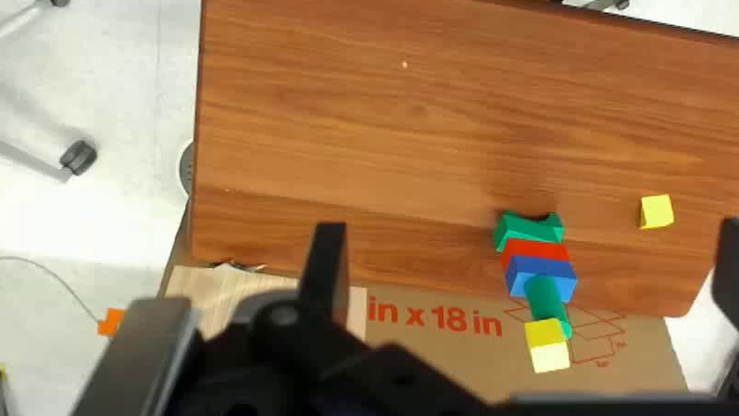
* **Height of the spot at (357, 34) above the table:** 0.0 cm
